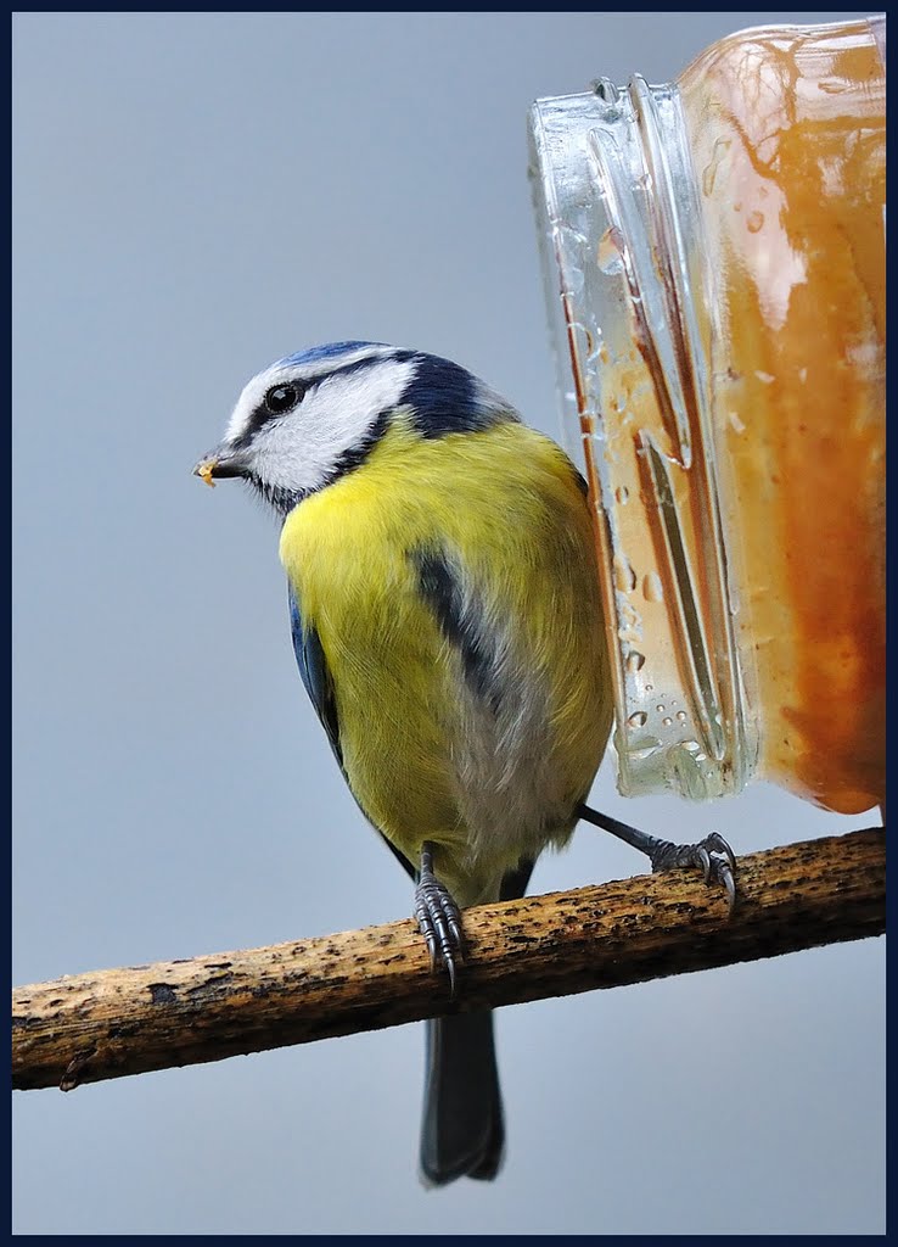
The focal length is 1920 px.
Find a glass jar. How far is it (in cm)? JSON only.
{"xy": [730, 404], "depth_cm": 20.0}
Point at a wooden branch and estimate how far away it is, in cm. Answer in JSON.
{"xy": [405, 978], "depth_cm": 22.4}
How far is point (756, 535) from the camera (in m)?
0.203
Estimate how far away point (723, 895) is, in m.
0.226
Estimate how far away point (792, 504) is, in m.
0.199
